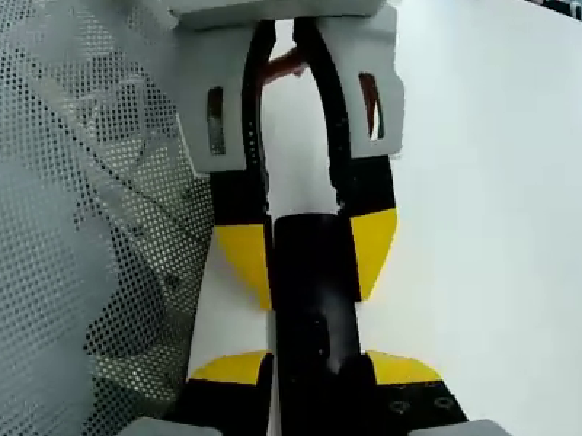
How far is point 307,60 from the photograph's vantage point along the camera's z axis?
123 mm

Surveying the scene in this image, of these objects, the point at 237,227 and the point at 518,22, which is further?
the point at 518,22

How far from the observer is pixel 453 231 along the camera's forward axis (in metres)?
0.16

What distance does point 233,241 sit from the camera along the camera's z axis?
0.13 meters

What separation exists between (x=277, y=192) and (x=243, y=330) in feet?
0.29

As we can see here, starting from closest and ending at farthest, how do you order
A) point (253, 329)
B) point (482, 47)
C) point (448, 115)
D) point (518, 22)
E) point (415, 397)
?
1. point (415, 397)
2. point (253, 329)
3. point (448, 115)
4. point (482, 47)
5. point (518, 22)

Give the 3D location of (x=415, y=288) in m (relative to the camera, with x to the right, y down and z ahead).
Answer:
(0.065, 0.038, 0.149)

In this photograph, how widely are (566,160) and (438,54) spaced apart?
178mm

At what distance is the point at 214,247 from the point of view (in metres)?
0.18

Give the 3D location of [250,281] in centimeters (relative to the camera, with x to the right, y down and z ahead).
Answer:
(-1.8, 2.9, 13.6)

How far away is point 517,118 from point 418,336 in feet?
0.70

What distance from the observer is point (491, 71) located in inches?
9.81

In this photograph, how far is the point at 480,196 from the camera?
172mm

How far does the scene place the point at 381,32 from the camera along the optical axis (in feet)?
0.33

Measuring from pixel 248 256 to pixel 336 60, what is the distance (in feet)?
0.29

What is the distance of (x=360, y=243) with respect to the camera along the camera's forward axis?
0.13 metres

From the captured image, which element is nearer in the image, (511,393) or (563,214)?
(511,393)

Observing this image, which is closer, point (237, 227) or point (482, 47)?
point (237, 227)

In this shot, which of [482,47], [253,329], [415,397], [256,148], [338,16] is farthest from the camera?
[482,47]

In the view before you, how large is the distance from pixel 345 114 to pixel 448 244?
10.0 centimetres

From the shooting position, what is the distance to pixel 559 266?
0.14 metres

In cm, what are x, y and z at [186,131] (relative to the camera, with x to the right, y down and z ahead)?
(-4.2, -3.5, 11.6)
